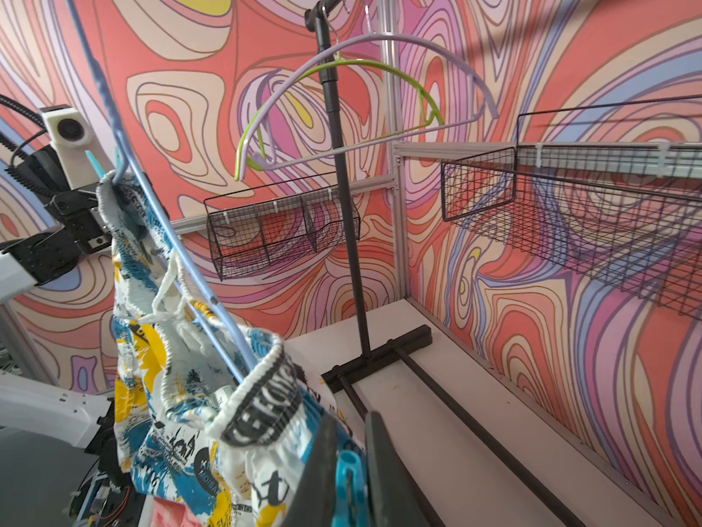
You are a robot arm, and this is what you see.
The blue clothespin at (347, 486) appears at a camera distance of 7 centimetres.
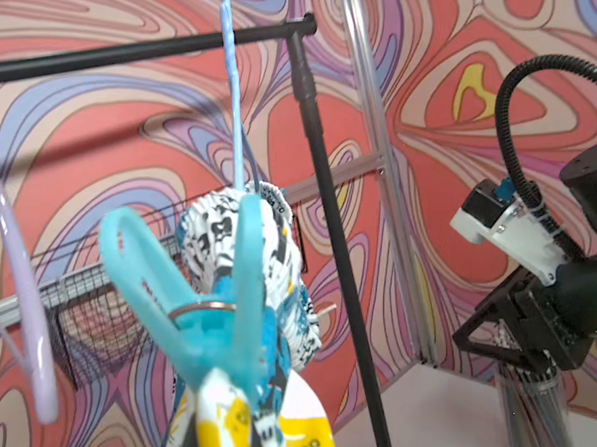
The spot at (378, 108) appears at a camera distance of 103 centimetres.
